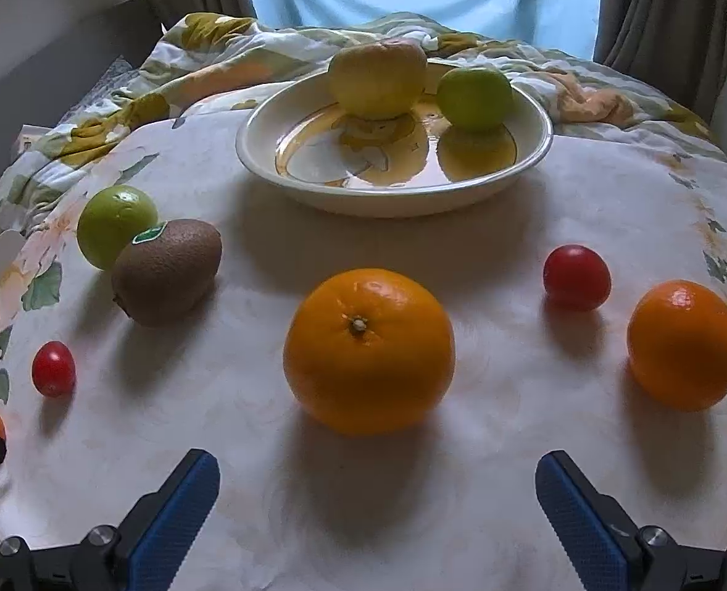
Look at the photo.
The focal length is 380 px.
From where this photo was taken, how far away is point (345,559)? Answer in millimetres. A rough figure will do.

109mm

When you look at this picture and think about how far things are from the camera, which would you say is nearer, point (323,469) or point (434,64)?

point (323,469)

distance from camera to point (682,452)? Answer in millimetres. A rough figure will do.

110mm

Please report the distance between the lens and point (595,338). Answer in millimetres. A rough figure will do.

149mm

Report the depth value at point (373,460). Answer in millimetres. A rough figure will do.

130mm

